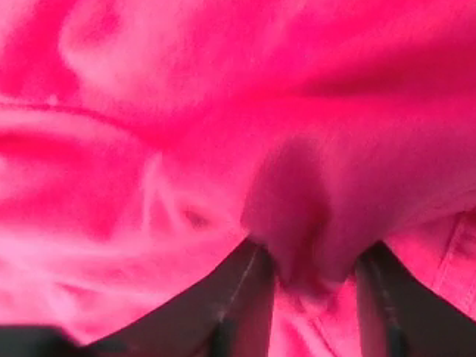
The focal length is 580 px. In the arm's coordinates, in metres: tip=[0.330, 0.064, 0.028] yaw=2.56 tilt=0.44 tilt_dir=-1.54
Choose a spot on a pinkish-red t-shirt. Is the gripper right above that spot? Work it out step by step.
Pinkish-red t-shirt: at (294, 43)
Spot straight below the gripper: (312, 244)
Offset right in the picture ≈ -0.006 m
Offset up in the picture ≈ 0.050 m
Picture right, in the arm's axes = (cos(yaw), sin(yaw)) = (cos(2.56), sin(2.56)) = (-0.836, 0.549)
Picture up, in the arm's axes = (-sin(yaw), cos(yaw)) = (-0.549, -0.836)
Move = offset right × picture right + offset up × picture up = -0.006 × (-0.836, 0.549) + 0.050 × (-0.549, -0.836) = (-0.022, -0.045) m
Target = tip + move = (0.330, 0.064) + (-0.022, -0.045) = (0.308, 0.019) m
Length of the move = √((-0.022)² + (-0.045)²) = 0.050 m
Lined up (within 0.02 m)? 0.050 ≥ 0.02, so no
